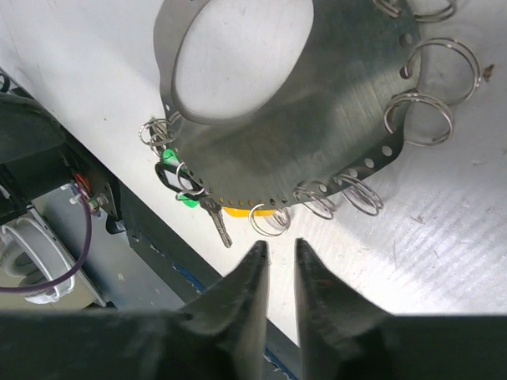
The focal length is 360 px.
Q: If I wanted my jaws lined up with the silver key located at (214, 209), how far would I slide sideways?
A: It comes to 4.7 cm left.
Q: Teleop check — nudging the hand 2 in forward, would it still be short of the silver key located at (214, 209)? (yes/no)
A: yes
